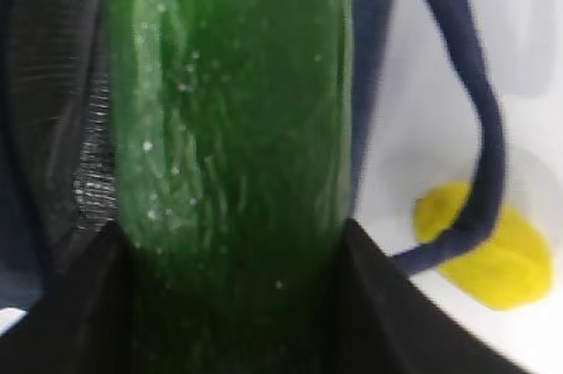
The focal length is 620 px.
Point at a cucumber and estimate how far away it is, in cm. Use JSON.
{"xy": [232, 105], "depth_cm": 9.1}
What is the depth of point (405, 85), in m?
0.333
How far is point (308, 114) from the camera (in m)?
0.094
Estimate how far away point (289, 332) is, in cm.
10.0
